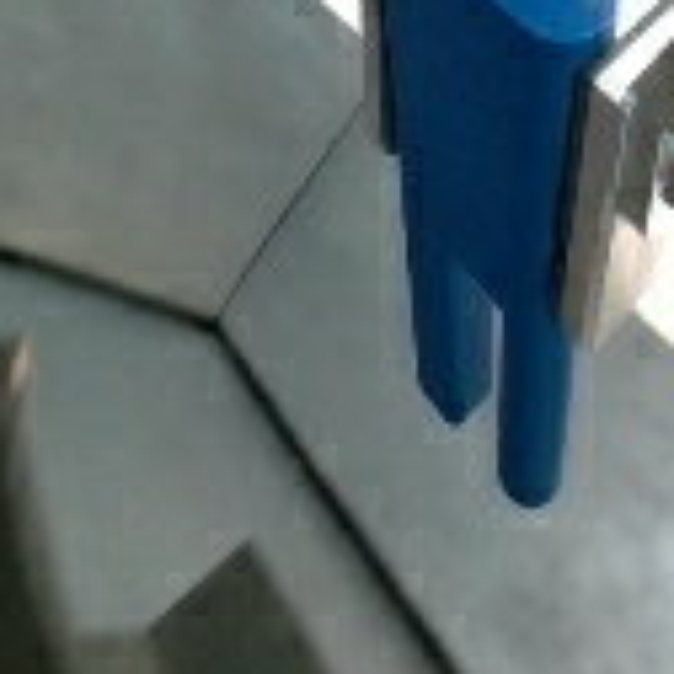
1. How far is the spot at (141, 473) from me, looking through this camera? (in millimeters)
roughly 363 millimeters
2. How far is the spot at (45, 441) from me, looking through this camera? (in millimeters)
roughly 340 millimeters
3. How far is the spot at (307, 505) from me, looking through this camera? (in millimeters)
roughly 428 millimeters
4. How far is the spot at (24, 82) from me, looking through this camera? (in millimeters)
roughly 442 millimeters
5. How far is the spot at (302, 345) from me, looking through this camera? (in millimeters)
roughly 495 millimeters
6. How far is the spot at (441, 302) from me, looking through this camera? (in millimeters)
roughly 165 millimeters
